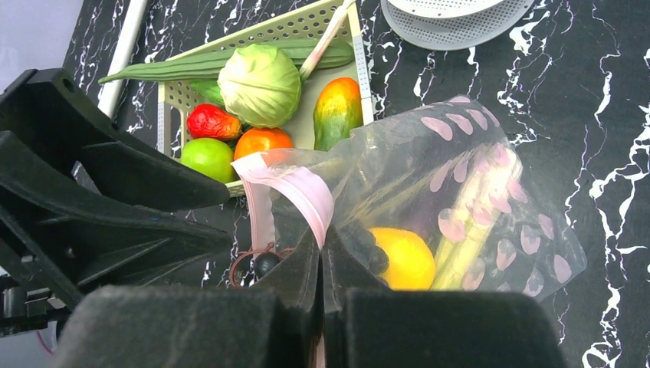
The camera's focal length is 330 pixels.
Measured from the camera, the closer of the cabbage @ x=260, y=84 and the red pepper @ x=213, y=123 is the cabbage.
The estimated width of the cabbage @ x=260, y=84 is 9.5 cm.
